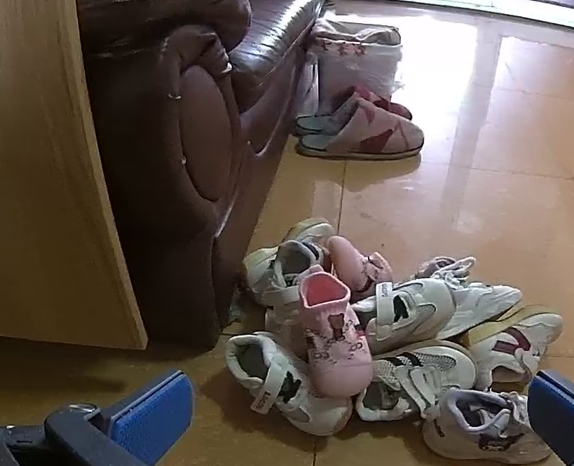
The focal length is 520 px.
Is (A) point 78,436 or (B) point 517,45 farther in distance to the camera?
(B) point 517,45

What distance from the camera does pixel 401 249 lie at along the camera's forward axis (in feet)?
2.635

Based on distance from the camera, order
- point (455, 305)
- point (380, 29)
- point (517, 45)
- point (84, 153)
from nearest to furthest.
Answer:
point (84, 153)
point (455, 305)
point (380, 29)
point (517, 45)

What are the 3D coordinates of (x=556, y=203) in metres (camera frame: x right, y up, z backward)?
(0.507, 0.059, -0.906)

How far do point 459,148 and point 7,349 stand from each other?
36.43 inches

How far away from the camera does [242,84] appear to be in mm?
634

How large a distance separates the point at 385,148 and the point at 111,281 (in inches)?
25.87

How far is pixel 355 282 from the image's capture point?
0.622 m

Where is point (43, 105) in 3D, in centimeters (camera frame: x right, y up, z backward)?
(-19.7, 10.1, -38.1)

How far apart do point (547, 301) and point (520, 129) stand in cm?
58.9

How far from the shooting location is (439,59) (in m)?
1.530

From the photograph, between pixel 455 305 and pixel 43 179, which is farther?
pixel 455 305

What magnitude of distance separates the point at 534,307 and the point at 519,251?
0.220 metres

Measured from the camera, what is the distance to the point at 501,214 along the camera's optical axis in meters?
0.875

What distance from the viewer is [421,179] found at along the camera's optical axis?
0.966m

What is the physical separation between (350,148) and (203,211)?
522 mm

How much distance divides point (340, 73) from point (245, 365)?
0.732 metres

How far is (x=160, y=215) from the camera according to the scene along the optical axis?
1.671ft

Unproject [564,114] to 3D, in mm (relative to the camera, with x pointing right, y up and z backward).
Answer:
(728, 325, -1237)

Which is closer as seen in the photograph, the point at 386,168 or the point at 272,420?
the point at 272,420

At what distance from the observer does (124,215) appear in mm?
504

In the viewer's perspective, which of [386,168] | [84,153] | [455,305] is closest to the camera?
[84,153]

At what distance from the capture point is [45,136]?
39.9 cm
